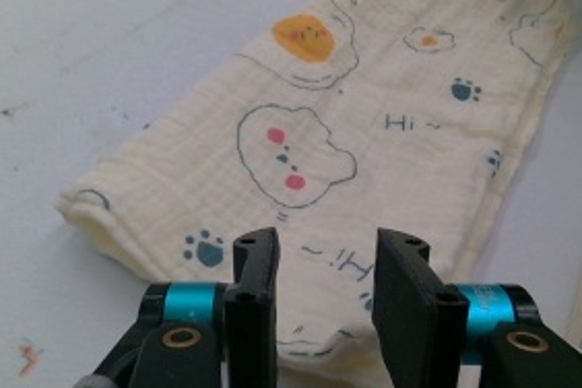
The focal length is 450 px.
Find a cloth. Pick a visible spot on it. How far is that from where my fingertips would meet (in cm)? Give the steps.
Where the fingertips would meet: pixel (321, 275), depth ≈ 11.4 cm
Cloth: pixel (358, 128), depth ≈ 21.4 cm
Forward = object depth - fingertip depth = 21.4 - 11.4 = 10.0 cm
Right of the fingertips ≈ 2.6 cm
Down from the fingertips ≈ -6.3 cm
Straight-line distance = sqrt(forward^2 + right^2 + down^2) = sqrt(10.0^2 + 2.6^2 + (-6.3)^2) = 12.1 cm
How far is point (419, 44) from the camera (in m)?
0.258
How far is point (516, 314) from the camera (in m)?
0.076
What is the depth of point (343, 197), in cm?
19.0
